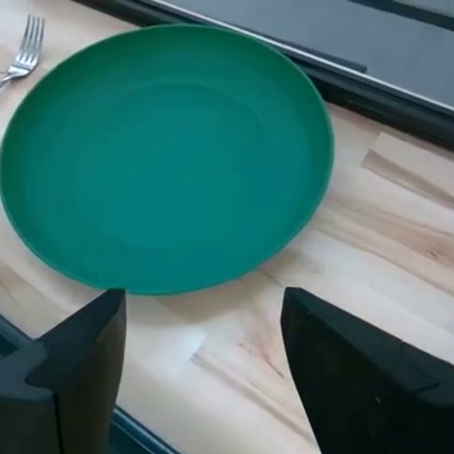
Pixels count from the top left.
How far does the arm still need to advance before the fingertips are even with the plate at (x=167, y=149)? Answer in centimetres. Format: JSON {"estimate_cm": 26.7}
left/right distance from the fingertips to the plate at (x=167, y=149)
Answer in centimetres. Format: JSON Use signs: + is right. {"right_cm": -1.0}
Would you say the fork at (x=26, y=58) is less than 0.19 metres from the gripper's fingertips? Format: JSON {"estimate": false}
